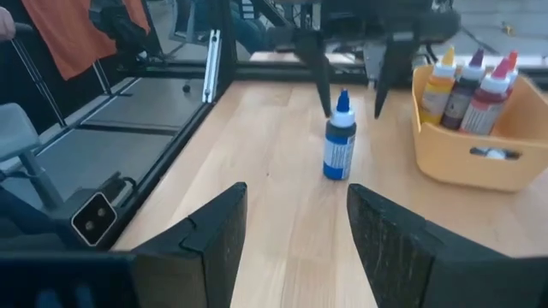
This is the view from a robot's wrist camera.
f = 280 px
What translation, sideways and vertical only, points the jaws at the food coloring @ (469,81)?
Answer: The offset is 9.8 inches to the right and 0.6 inches up.
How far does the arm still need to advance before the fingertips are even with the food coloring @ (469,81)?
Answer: About 11.1 inches, forward only.
